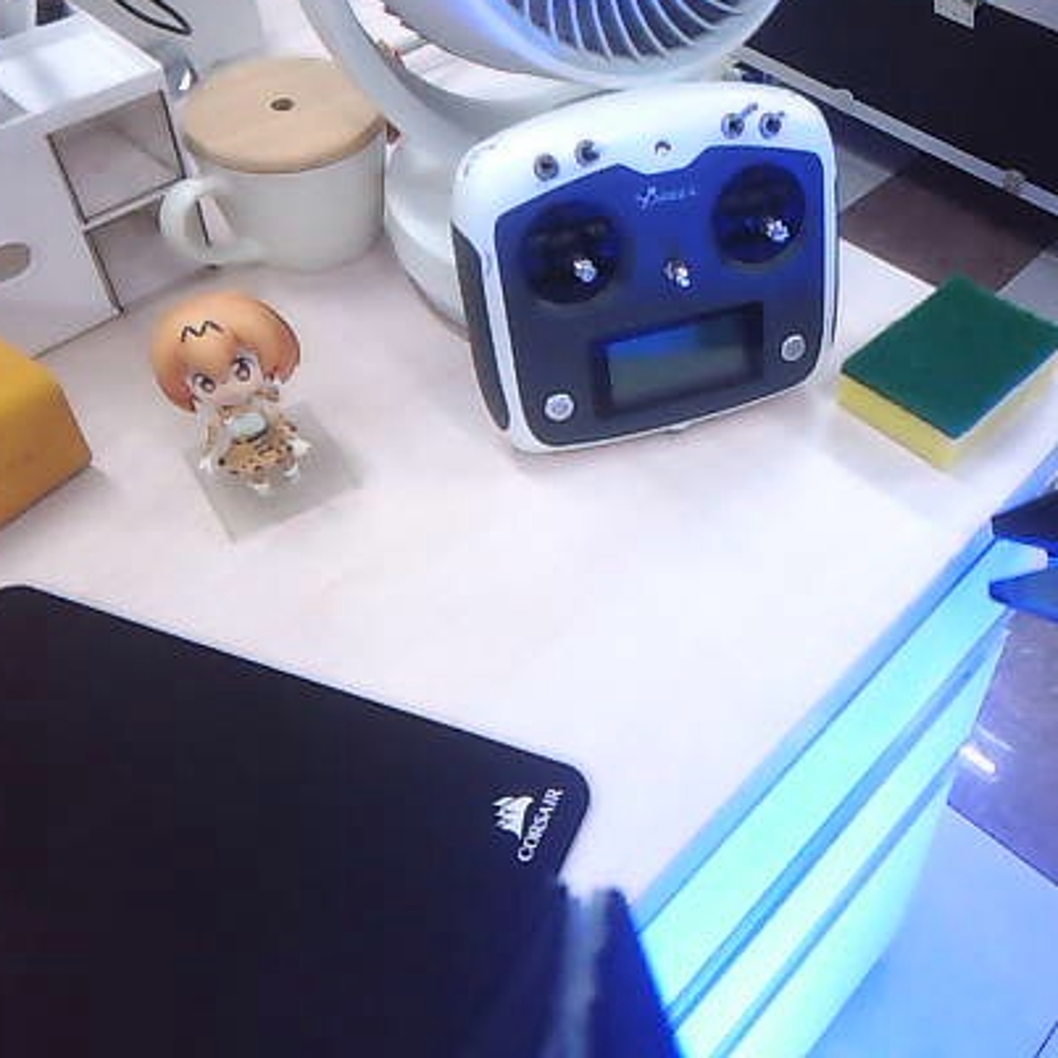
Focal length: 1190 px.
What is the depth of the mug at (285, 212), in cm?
59.8
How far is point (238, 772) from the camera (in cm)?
45.2
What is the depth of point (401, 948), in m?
0.41
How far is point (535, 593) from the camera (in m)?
0.52
